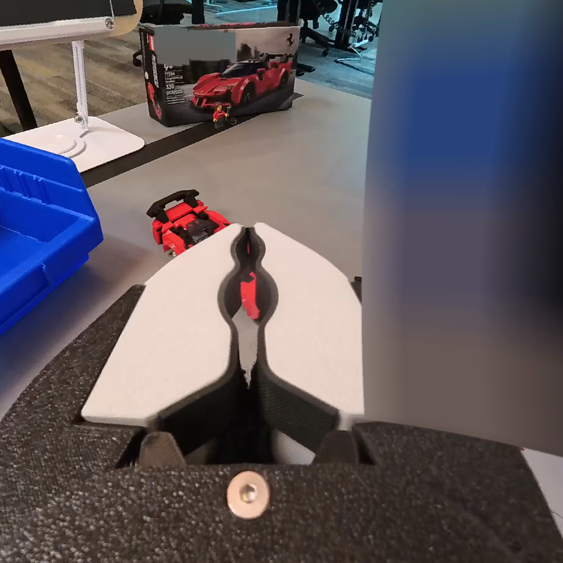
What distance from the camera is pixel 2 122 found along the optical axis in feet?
6.126

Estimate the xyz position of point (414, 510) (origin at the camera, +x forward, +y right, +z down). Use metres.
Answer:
(0.053, 0.018, 0.031)

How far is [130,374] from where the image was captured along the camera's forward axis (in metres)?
0.071

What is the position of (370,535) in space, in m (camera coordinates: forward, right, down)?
(0.050, 0.011, 0.033)

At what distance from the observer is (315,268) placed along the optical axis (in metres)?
0.103

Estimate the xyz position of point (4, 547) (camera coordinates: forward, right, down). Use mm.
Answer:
(45, -36, 34)

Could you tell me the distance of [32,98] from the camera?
2.127 meters

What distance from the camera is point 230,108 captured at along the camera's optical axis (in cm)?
57.3

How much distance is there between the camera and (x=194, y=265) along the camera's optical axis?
10.1 cm

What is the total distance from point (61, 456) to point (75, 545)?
0.016m

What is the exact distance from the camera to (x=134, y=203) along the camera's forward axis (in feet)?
1.347

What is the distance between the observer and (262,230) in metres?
0.118

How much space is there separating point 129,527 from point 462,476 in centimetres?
5.0

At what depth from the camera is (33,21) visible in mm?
343
